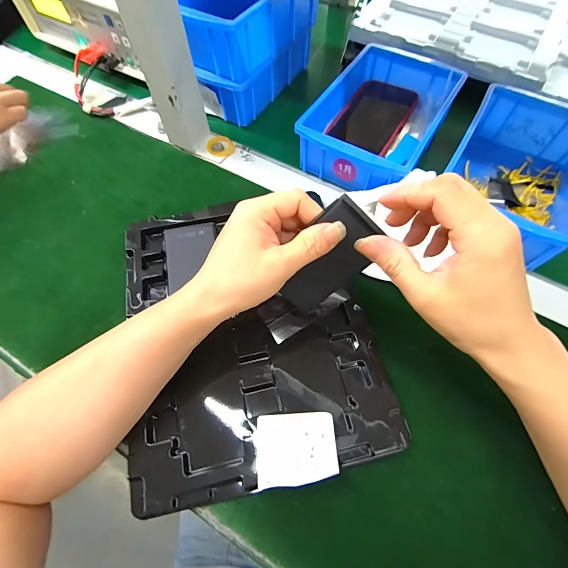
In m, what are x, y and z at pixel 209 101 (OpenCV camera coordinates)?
(-0.101, -0.247, 0.434)

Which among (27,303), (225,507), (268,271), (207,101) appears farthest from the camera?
(207,101)

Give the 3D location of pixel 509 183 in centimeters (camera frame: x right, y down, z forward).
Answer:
(26.7, -11.9, 38.2)

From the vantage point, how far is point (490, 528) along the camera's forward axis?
0.237 metres

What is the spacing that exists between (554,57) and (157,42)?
54.1cm

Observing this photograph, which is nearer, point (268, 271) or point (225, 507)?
point (268, 271)

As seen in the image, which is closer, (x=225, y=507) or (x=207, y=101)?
(x=225, y=507)

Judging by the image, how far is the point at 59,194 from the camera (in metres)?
0.398

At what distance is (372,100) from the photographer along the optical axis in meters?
0.488

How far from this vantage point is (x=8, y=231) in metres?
0.371

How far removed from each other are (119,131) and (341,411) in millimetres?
453

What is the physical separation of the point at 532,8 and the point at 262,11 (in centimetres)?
48.3

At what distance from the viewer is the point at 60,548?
0.819m

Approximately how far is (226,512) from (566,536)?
9.40 inches

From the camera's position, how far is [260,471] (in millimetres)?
243

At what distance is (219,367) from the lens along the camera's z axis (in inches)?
12.03

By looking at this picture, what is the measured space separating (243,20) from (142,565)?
1221mm

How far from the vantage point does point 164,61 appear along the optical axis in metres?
0.328

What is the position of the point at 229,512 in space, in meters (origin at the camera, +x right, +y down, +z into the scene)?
(-0.041, 0.173, 0.244)

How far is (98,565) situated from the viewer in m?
0.844

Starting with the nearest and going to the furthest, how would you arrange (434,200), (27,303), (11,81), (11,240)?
(434,200)
(27,303)
(11,240)
(11,81)

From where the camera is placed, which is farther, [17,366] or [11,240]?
[11,240]

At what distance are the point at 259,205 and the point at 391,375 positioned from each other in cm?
18.9
